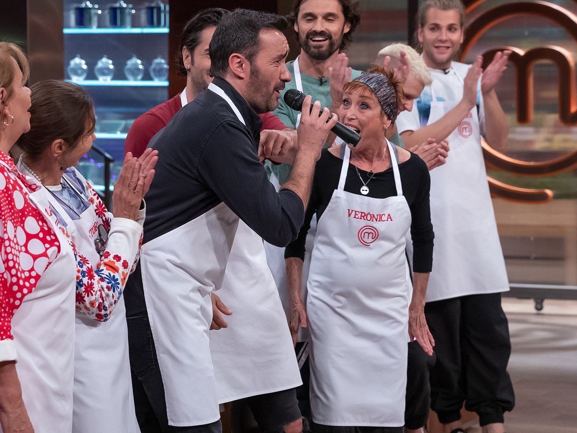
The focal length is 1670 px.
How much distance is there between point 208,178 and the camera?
3.50 metres

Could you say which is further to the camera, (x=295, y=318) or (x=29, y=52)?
(x=29, y=52)

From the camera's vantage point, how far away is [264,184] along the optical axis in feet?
11.4

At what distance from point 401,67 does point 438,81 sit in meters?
0.72

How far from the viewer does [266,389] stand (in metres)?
4.14

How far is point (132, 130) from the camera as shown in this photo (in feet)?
15.4

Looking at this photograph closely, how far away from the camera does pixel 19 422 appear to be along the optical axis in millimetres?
2717

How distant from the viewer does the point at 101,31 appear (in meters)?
11.0

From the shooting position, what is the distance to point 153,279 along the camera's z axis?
3.66 meters

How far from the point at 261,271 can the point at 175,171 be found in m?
0.72

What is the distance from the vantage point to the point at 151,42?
11122mm

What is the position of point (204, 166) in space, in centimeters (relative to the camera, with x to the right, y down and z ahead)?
(-17, -10, 349)

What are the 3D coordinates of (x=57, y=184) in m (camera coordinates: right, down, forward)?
(-0.47, -0.06, 3.42)

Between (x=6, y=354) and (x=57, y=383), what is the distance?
32 cm

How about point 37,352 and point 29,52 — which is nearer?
point 37,352

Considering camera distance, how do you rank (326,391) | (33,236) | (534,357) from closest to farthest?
(33,236) < (326,391) < (534,357)

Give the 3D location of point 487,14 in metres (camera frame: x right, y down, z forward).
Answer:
(1.59, -1.61, 13.32)

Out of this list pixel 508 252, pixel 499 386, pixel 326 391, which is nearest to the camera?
pixel 326 391

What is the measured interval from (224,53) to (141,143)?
994 mm

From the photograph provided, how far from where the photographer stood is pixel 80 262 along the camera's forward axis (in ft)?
10.2

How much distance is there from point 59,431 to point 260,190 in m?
0.73

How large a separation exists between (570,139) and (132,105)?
149 inches

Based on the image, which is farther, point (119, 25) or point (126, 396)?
point (119, 25)
